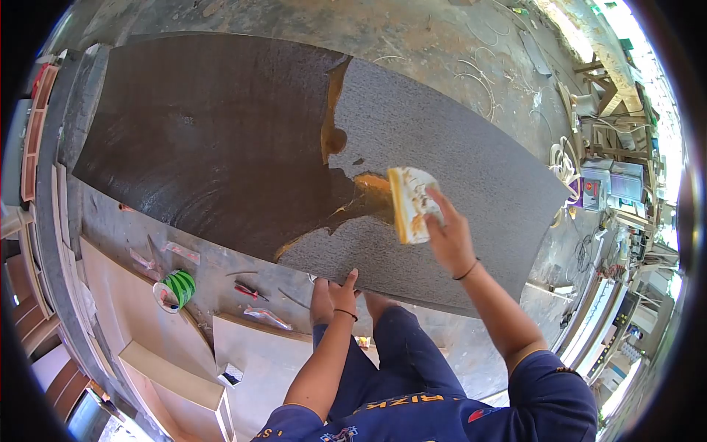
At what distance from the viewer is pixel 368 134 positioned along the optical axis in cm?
48.6

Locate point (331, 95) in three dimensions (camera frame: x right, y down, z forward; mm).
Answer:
(-34, -268, 447)

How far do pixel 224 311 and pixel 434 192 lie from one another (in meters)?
1.242

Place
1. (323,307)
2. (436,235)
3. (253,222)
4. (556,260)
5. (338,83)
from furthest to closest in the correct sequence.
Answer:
1. (556,260)
2. (323,307)
3. (253,222)
4. (338,83)
5. (436,235)

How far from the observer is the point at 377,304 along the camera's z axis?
75.3 centimetres

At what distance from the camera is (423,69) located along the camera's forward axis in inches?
37.15

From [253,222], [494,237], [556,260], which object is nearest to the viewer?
[253,222]

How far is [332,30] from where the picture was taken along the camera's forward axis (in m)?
0.866

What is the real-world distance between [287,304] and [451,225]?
102.2cm

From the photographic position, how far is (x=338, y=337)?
433 millimetres

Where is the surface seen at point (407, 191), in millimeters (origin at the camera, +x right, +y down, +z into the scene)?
(111, -48, 405)

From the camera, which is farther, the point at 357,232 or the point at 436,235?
the point at 357,232

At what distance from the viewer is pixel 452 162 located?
0.512 meters

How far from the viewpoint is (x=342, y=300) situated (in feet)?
1.632

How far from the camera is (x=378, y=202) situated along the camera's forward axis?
1.747 feet

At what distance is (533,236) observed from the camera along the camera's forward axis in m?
0.607

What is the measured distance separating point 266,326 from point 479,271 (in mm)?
1131

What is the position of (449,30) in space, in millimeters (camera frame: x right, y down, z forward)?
(597, -1095, 882)

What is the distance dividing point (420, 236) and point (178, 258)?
1.227 m

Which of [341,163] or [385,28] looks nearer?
[341,163]

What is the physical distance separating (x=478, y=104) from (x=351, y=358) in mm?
1330

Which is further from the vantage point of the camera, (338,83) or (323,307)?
(323,307)

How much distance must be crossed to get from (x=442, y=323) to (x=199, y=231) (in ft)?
4.528
